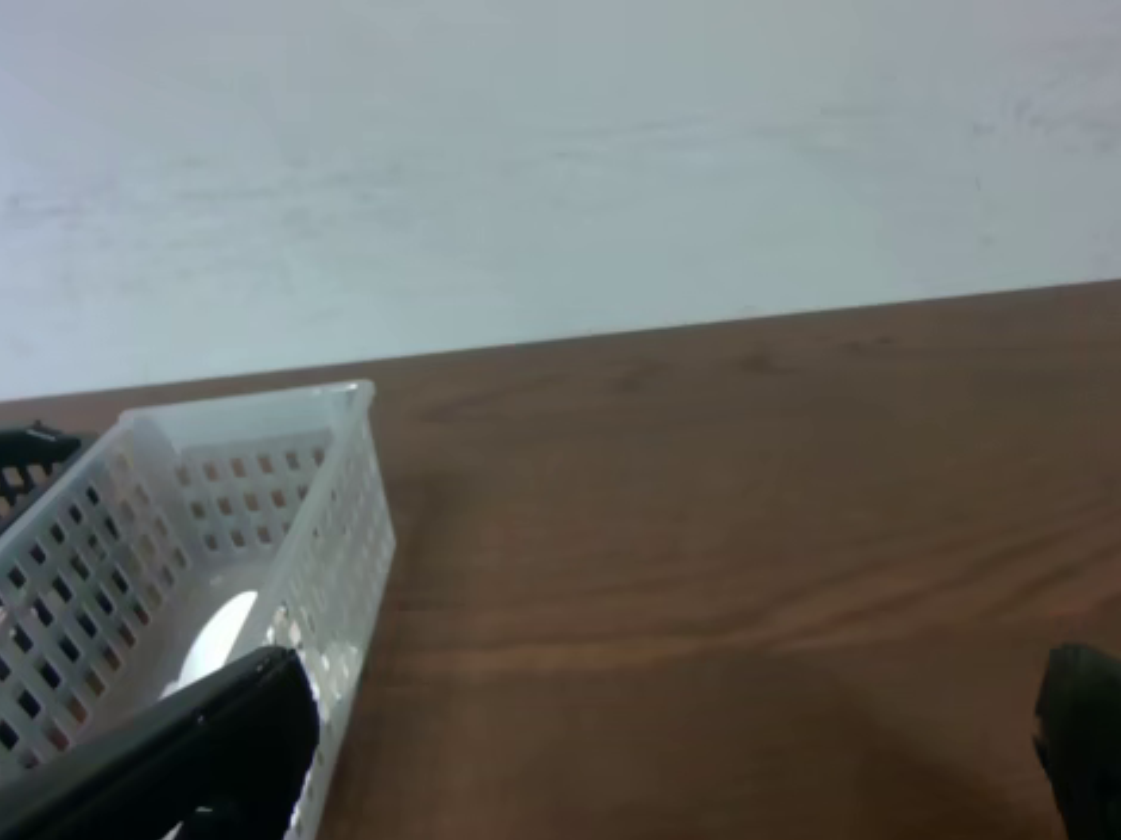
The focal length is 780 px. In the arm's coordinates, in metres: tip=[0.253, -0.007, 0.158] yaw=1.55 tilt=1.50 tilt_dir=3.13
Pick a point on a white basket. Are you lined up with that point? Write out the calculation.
White basket: pixel (168, 561)
Going straight down, the gripper lands: below the image
Offset right in the image: about -0.260 m
Offset up in the image: about 0.228 m
Image right, in the arm's axes = (cos(yaw), sin(yaw)) = (cos(1.55), sin(1.55)) = (0.021, 1.000)
Image up, in the arm's axes = (-sin(yaw), cos(yaw)) = (-1.000, 0.021)
Move = offset right * image right + offset up * image up = -0.260 * (0.021, 1.000) + 0.228 * (-1.000, 0.021) = (-0.233, -0.255) m
New position = tip + move = (0.253, -0.007) + (-0.233, -0.255) = (0.020, -0.262) m
Length of the move = sqrt((-0.233)^2 + (-0.255)^2) = 0.345 m
Lined up (within 0.02 m)? 0.345 >= 0.02, so no
